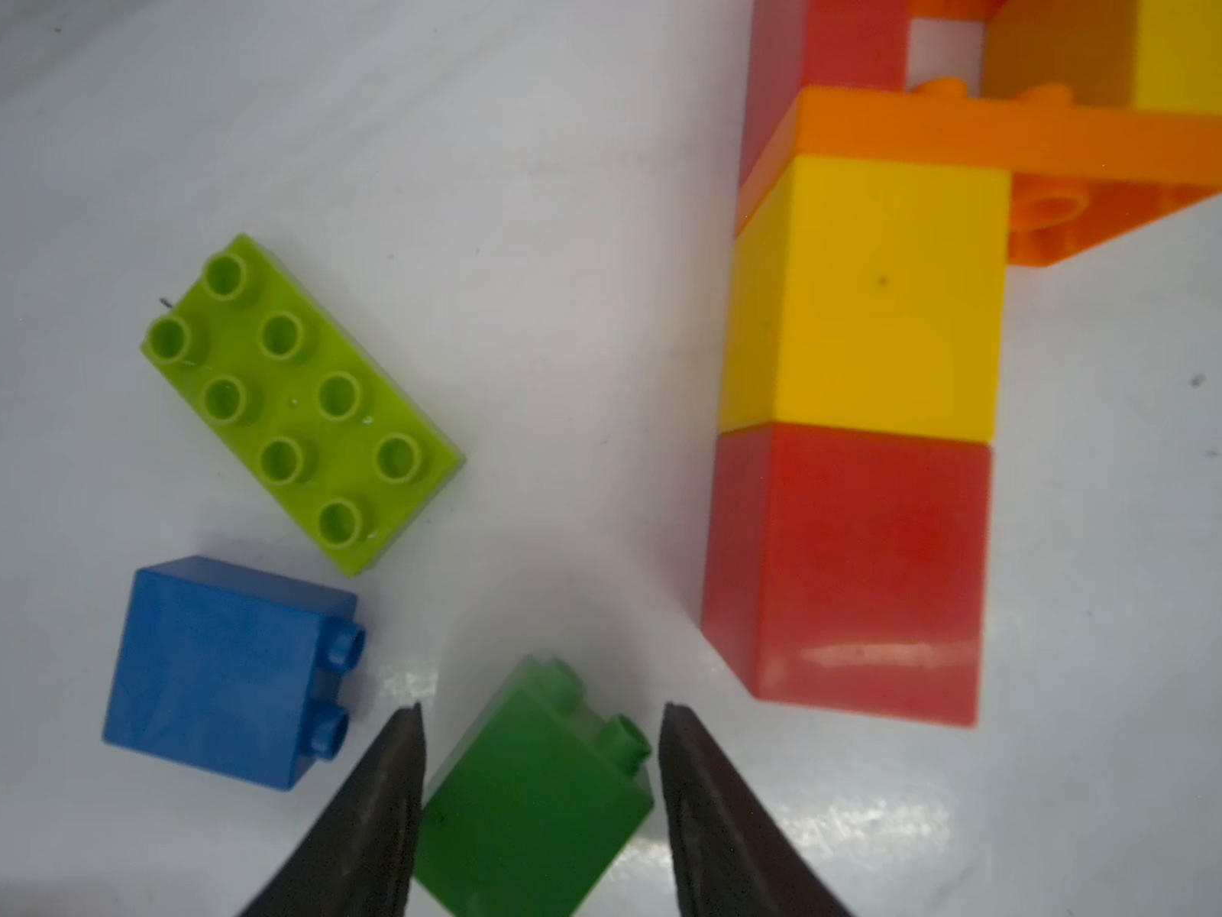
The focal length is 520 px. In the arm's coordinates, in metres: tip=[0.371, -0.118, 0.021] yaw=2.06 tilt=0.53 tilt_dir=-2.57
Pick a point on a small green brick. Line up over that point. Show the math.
Small green brick: at (350, 456)
Where the gripper would land: (545, 737)
Gap right in the picture: about -0.039 m
Gap up in the picture: about 0.049 m
Picture right, in the arm's axes = (cos(yaw), sin(yaw)) = (cos(2.06), sin(2.06)) = (-0.470, 0.883)
Picture up, in the arm's axes = (-sin(yaw), cos(yaw)) = (-0.883, -0.470)
Move = gap right * picture right + gap up * picture up = -0.039 * (-0.470, 0.883) + 0.049 * (-0.883, -0.470) = (-0.025, -0.057) m
Goal = tip + move = (0.371, -0.118) + (-0.025, -0.057) = (0.346, -0.175) m
Length of the move = sqrt((-0.025)^2 + (-0.057)^2) = 0.062 m
Lined up already (within 0.02 m)? 0.062 >= 0.02, so no
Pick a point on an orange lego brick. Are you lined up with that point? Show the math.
Orange lego brick: at (1144, 163)
Where the gripper would land: (545, 737)
Gap right in the picture: about 0.090 m
Gap up in the picture: about 0.088 m
Picture right, in the arm's axes = (cos(yaw), sin(yaw)) = (cos(2.06), sin(2.06)) = (-0.470, 0.883)
Picture up, in the arm's axes = (-sin(yaw), cos(yaw)) = (-0.883, -0.470)
Move = gap right * picture right + gap up * picture up = 0.090 * (-0.470, 0.883) + 0.088 * (-0.883, -0.470) = (-0.120, 0.038) m
Goal = tip + move = (0.371, -0.118) + (-0.120, 0.038) = (0.251, -0.080) m
Length of the move = sqrt((-0.120)^2 + 0.038^2) = 0.126 m
Lined up (within 0.02 m)? 0.126 >= 0.02, so no
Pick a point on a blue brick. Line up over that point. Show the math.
Blue brick: at (243, 644)
Where the gripper would land: (545, 737)
Gap right in the picture: about -0.057 m
Gap up in the picture: about 0.017 m
Picture right, in the arm's axes = (cos(yaw), sin(yaw)) = (cos(2.06), sin(2.06)) = (-0.470, 0.883)
Picture up, in the arm's axes = (-sin(yaw), cos(yaw)) = (-0.883, -0.470)
Move = gap right * picture right + gap up * picture up = -0.057 * (-0.470, 0.883) + 0.017 * (-0.883, -0.470) = (0.012, -0.058) m
Goal = tip + move = (0.371, -0.118) + (0.012, -0.058) = (0.383, -0.176) m
Length of the move = sqrt(0.012^2 + (-0.058)^2) = 0.059 m
Lined up already (within 0.02 m)? 0.059 >= 0.02, so no
